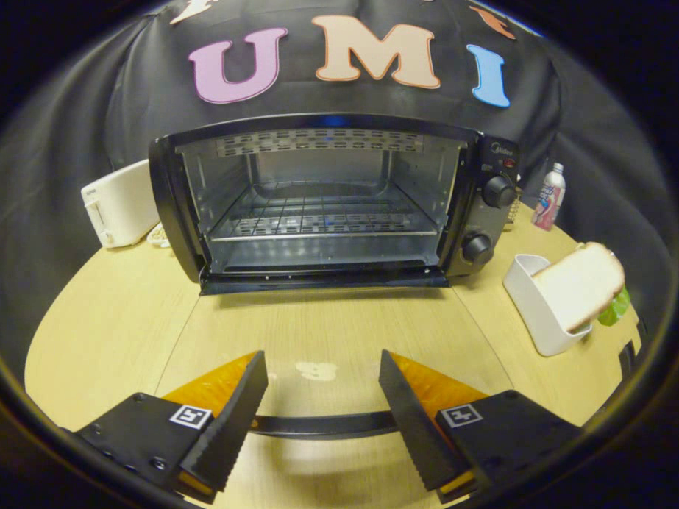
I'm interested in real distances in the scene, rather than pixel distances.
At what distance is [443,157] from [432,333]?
0.655ft

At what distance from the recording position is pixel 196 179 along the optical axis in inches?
7.25

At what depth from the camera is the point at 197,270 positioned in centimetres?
21.7

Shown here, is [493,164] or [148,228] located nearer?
[493,164]

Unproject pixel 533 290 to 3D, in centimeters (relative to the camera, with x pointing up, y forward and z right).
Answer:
(-4.3, 20.4, 22.1)

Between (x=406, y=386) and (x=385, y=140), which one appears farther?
(x=385, y=140)

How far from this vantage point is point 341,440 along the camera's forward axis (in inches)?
4.84

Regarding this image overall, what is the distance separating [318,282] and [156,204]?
0.592ft

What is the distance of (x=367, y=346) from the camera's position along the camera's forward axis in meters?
0.20

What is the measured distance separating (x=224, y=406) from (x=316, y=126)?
19.5 cm

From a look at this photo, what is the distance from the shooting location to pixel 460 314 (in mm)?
228

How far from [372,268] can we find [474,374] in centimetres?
16.0

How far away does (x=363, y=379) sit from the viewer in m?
0.17

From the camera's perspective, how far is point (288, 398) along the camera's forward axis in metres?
0.15

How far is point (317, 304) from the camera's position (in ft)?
0.79

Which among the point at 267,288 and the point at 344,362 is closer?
the point at 344,362

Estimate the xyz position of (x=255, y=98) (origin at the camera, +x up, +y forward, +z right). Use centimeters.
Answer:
(47.6, 48.0, -21.4)
